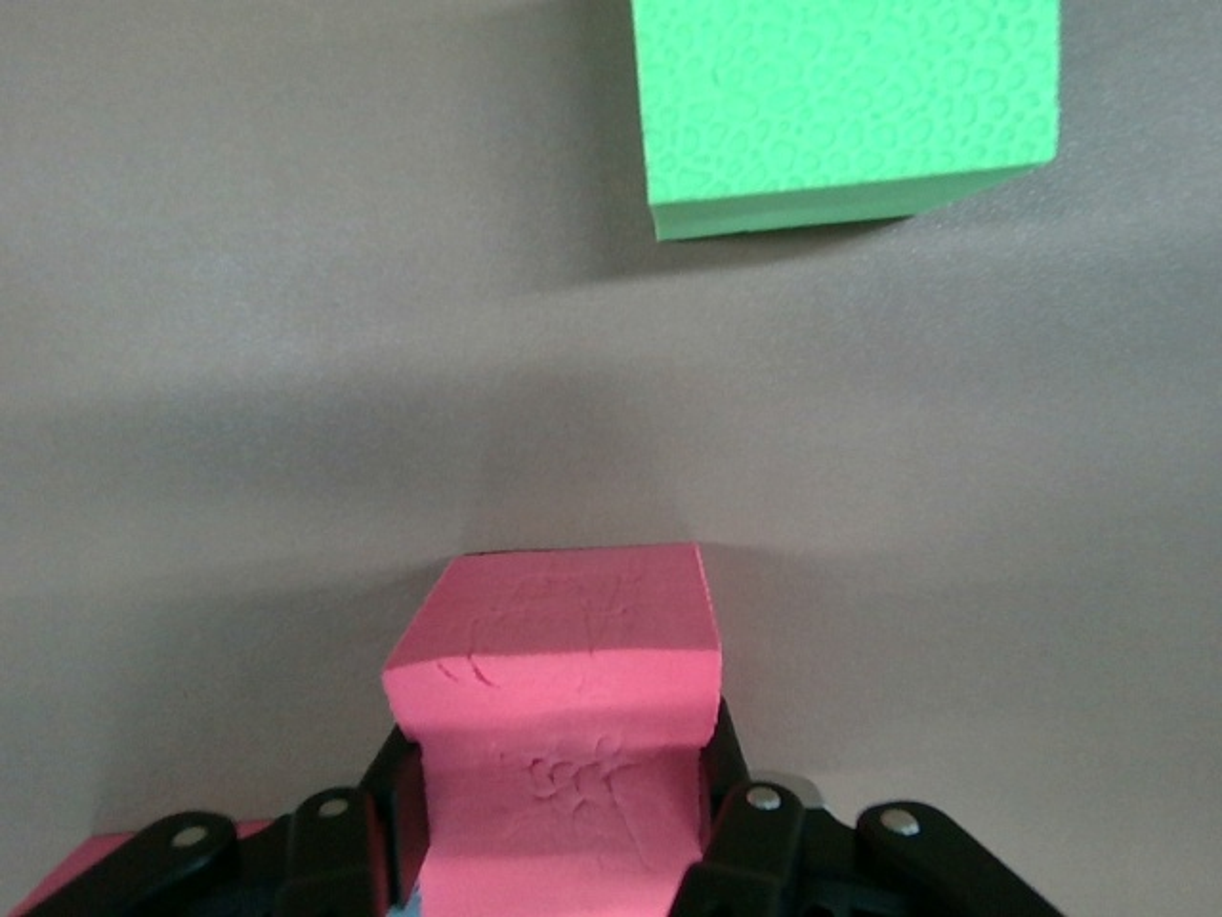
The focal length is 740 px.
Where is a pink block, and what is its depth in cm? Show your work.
Pixel: (554, 677)
Opposite edges: (403, 730), (711, 730)
Span in the image = 711 - 403 = 308 px
Real span ≈ 5.6 cm
Distance = focal length × real span / span in the image = 740 × 5.6 / 308 = 13.5 cm
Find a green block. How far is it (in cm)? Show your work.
Pixel: (795, 113)
Opposite edges: (642, 119), (1056, 119)
Span in the image = 1056 - 642 = 414 px
Real span ≈ 6.0 cm
Distance = focal length × real span / span in the image = 740 × 6.0 / 414 = 10.7 cm
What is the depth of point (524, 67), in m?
0.17
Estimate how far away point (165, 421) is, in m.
0.19
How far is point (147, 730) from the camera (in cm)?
20.7
